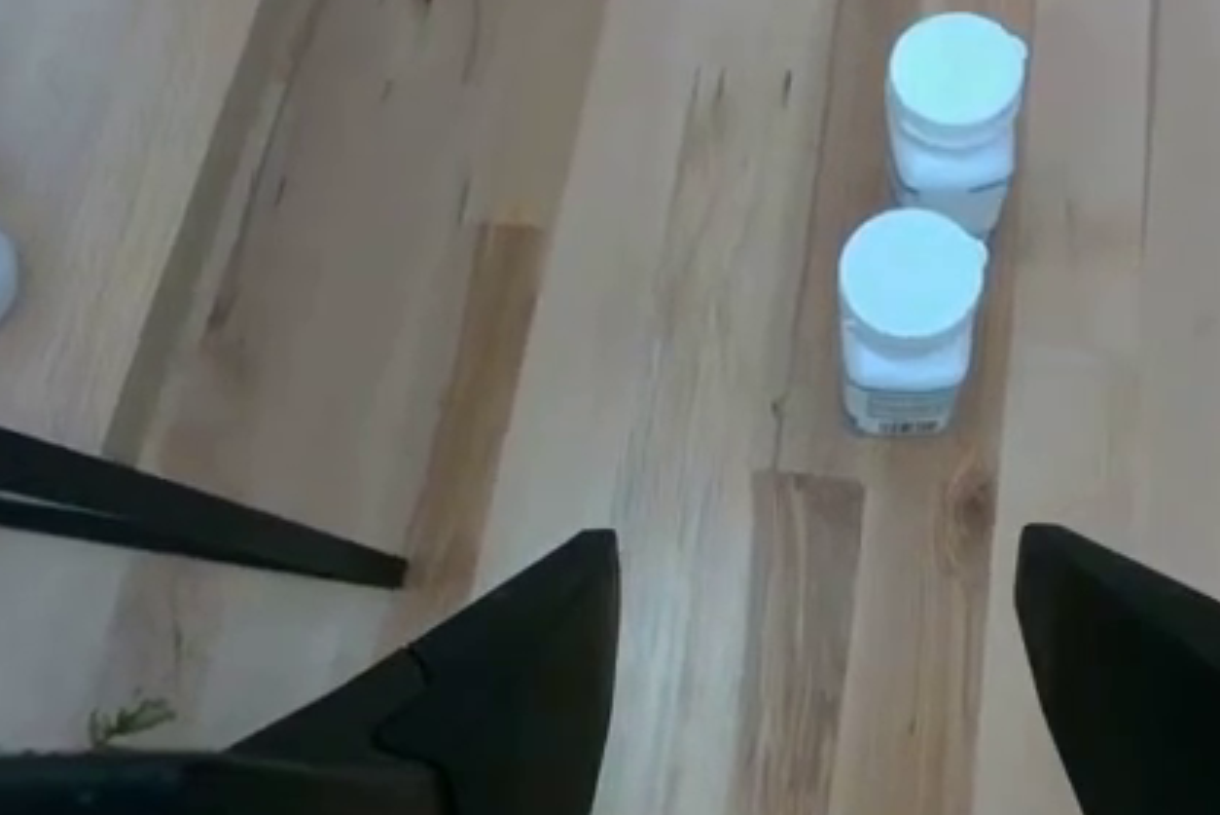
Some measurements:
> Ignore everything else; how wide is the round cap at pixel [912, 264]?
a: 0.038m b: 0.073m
a
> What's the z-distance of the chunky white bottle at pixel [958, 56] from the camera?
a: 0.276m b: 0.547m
a
